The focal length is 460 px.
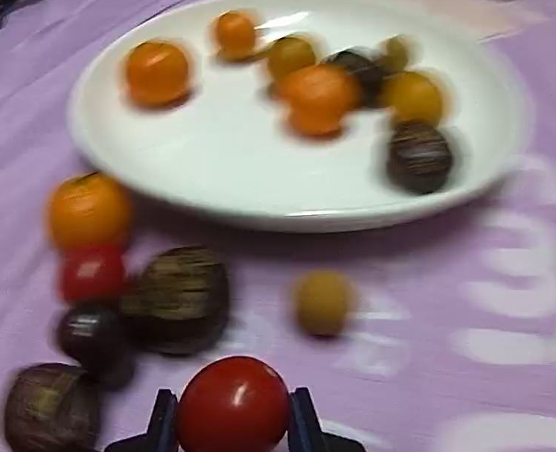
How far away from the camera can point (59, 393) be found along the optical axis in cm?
13.2

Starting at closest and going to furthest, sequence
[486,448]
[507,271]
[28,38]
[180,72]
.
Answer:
[486,448]
[507,271]
[180,72]
[28,38]

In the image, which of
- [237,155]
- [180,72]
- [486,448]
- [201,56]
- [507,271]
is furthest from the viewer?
[201,56]

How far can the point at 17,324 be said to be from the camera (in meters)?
0.169

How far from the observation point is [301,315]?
0.163 m

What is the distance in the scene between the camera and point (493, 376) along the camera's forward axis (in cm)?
15.3

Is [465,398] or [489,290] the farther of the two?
[489,290]

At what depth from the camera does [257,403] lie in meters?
0.105

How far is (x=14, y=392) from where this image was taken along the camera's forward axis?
0.434 ft

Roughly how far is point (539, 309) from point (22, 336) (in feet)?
0.721

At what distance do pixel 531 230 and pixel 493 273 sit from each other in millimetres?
38

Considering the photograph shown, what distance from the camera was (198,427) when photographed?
10.3 centimetres

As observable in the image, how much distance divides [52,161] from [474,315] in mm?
235

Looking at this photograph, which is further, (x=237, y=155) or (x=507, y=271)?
(x=237, y=155)

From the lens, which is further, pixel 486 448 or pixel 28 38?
pixel 28 38

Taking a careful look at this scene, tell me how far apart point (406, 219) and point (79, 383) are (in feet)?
0.433

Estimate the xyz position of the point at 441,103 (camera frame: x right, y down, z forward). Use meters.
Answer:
(0.084, -0.065, 0.219)

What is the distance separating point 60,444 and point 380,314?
126mm

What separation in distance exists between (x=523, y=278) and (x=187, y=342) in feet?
0.477

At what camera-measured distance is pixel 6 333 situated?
0.166 m

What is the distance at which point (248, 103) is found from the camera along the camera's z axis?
0.267 meters

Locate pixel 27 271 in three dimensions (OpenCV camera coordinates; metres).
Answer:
(-0.116, 0.018, 0.189)

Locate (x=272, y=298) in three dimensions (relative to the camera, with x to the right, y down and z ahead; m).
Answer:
(-0.002, 0.029, 0.180)
